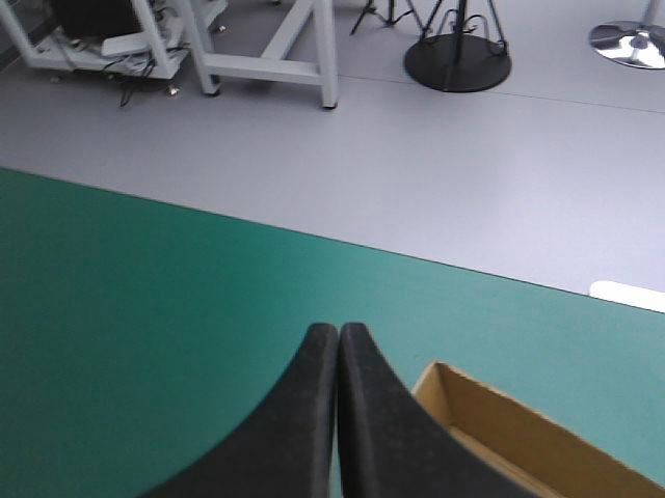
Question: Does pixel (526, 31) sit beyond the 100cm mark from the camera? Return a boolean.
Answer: True

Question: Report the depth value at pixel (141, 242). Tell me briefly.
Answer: Depth: 72.0cm.

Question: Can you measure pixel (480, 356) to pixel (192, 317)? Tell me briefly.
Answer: Estimated: 34.0cm.

